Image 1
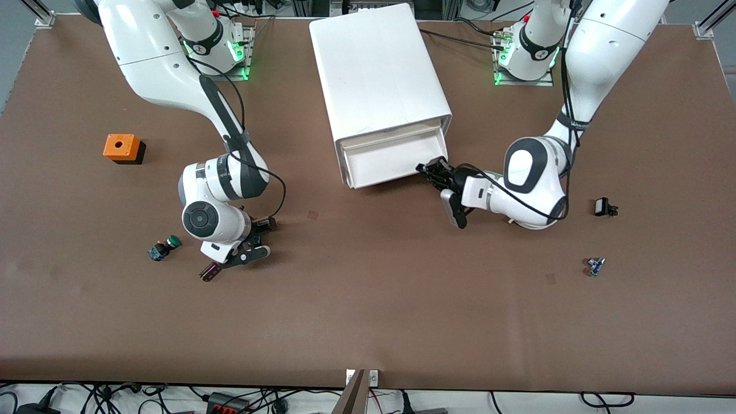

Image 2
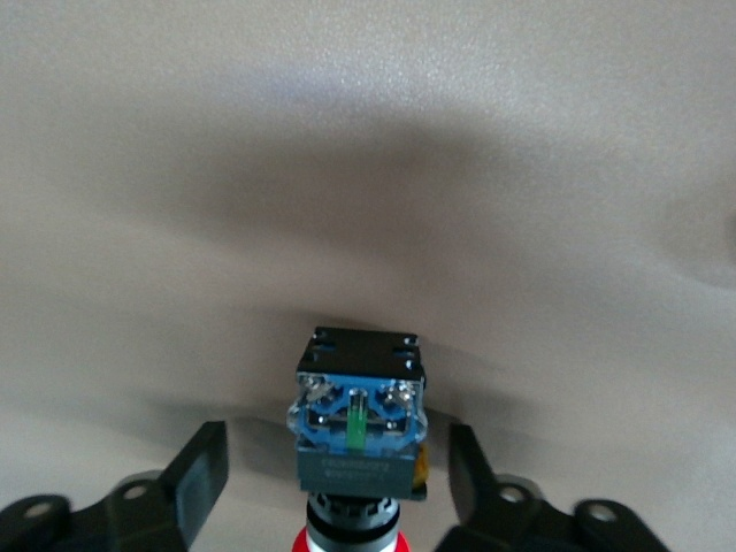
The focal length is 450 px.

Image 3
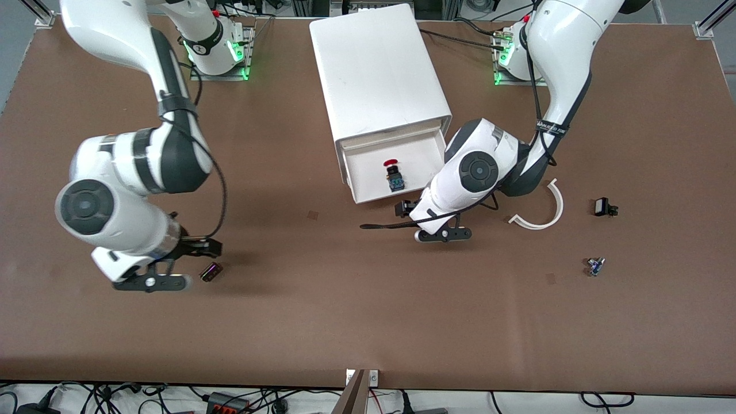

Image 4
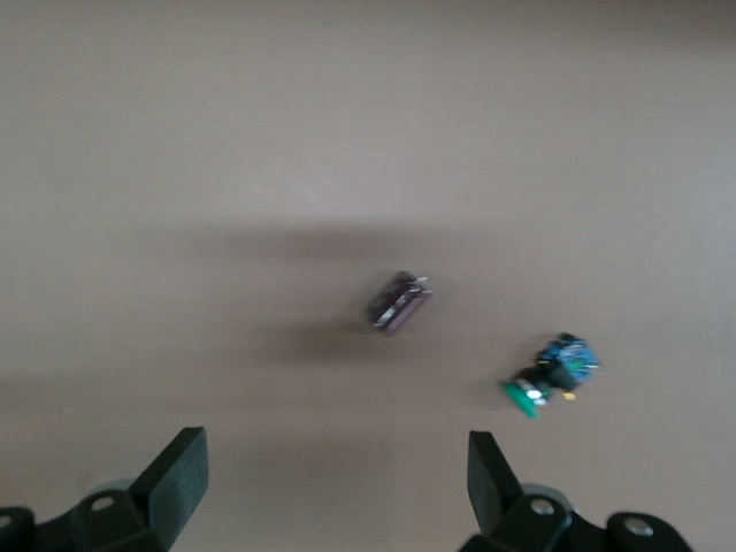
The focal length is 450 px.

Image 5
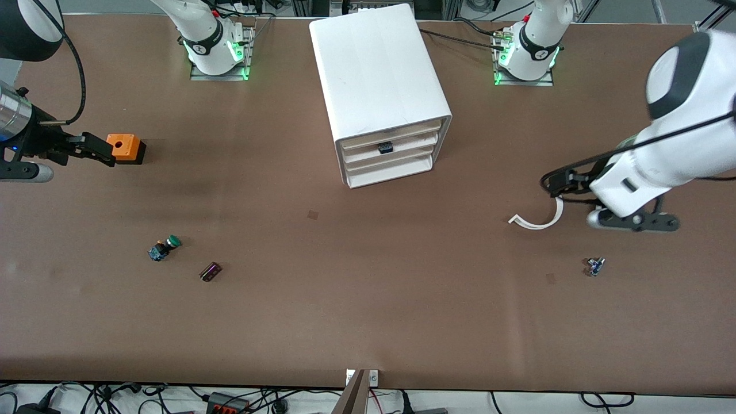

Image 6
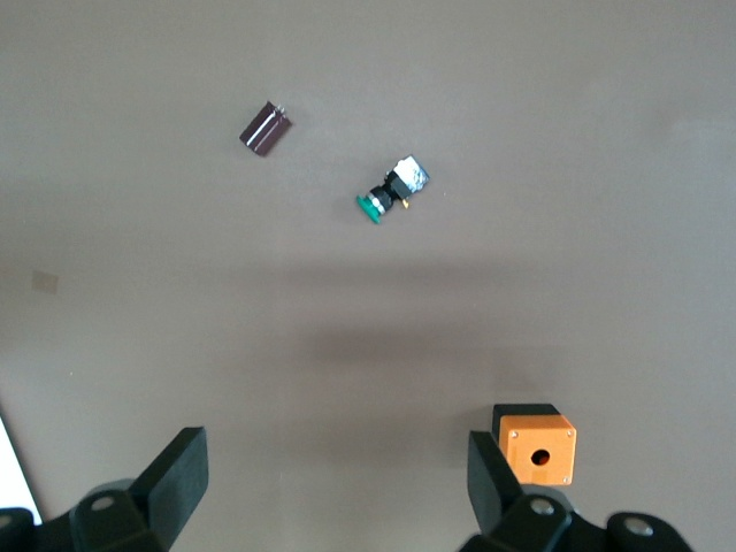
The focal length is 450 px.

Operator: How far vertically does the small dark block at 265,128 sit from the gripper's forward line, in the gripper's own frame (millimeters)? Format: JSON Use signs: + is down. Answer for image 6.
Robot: {"down_mm": -182}
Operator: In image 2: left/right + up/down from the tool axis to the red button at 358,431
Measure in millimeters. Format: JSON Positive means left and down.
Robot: {"left_mm": -7, "down_mm": -24}
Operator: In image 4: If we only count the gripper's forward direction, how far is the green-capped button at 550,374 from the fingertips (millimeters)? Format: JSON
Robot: {"result_mm": 218}
